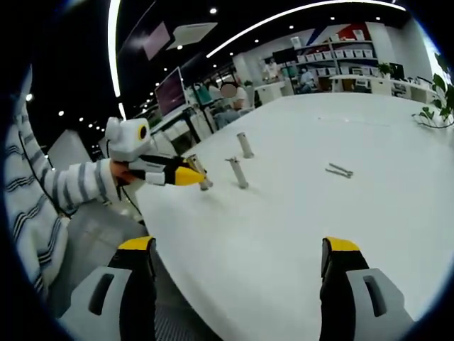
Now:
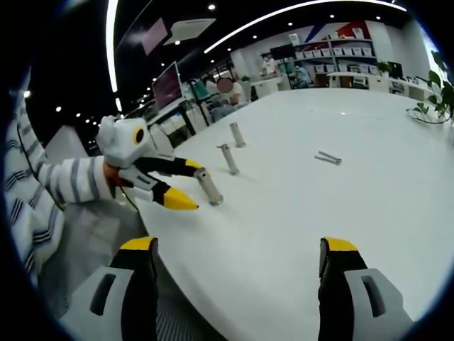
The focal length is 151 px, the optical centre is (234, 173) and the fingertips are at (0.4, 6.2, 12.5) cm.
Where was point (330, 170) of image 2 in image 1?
[340, 182]
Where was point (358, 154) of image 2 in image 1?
[367, 165]
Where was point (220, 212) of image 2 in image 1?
[226, 221]
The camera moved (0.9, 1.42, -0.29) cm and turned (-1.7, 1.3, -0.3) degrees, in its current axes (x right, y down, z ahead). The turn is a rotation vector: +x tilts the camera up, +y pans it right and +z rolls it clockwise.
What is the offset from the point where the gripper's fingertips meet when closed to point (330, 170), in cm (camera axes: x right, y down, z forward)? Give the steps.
Match in image 1: (340, 182)
Lens distortion: too large to triangulate
Depth ≈ 20.8 cm
Right of the camera ≈ 15.6 cm
Down from the camera ≈ -0.6 cm
From the fingertips = (right, down, depth) − fingertips = (15.6, -0.6, 20.8) − (0.4, 6.2, 12.5) = (15.2, -6.8, 8.3) cm
Between the fingers? no
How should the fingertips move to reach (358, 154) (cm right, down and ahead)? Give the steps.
Match in image 1: (367, 165)
Lens distortion: too large to triangulate
Depth ≈ 20.6 cm
Right of the camera ≈ 22.9 cm
Down from the camera ≈ -3.5 cm
From the fingertips = (right, down, depth) − fingertips = (22.9, -3.5, 20.6) − (0.4, 6.2, 12.5) = (22.5, -9.7, 8.1) cm
Between the fingers? no
